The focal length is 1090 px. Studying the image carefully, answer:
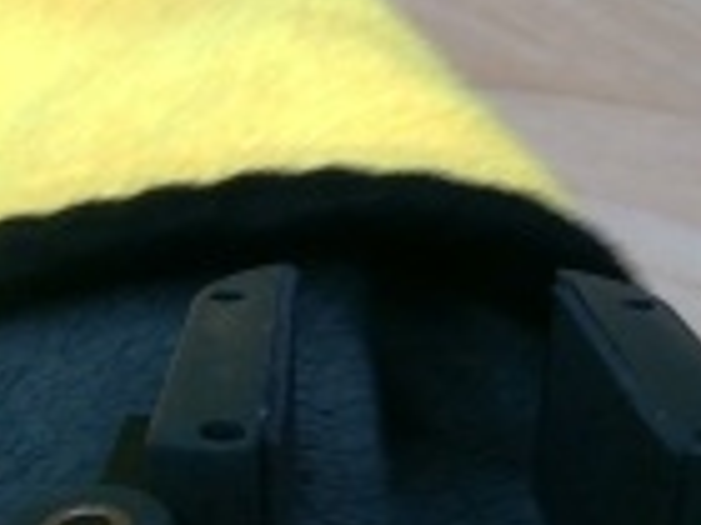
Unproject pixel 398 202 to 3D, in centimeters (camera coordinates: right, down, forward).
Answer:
(0.5, -0.7, 12.2)

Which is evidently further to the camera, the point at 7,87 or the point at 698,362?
the point at 7,87

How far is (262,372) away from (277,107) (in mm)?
59

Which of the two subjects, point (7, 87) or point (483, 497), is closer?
point (483, 497)

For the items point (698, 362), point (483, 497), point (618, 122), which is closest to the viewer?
point (698, 362)

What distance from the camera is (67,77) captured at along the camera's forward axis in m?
0.15

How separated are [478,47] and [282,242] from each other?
0.237 ft

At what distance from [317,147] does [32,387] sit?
4.3cm

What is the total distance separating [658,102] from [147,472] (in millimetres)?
129

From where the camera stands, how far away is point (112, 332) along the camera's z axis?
0.12m

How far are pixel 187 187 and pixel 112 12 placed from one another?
0.04m

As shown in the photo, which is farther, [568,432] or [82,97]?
[82,97]

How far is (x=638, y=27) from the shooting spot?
0.19 meters

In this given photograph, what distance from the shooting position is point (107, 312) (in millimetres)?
121

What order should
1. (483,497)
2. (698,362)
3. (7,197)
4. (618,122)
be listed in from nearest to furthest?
1. (698,362)
2. (483,497)
3. (7,197)
4. (618,122)

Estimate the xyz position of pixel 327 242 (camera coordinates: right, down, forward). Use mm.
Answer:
(-3, -2, 125)

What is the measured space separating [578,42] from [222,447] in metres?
0.13

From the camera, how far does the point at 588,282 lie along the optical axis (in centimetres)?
9.7

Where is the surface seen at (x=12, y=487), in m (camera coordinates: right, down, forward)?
(-0.032, 0.021, 0.100)

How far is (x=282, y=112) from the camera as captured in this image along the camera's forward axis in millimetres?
134

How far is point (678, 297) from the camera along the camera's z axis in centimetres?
15.5

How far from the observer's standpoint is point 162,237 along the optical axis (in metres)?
0.12

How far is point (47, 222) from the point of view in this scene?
0.413 ft
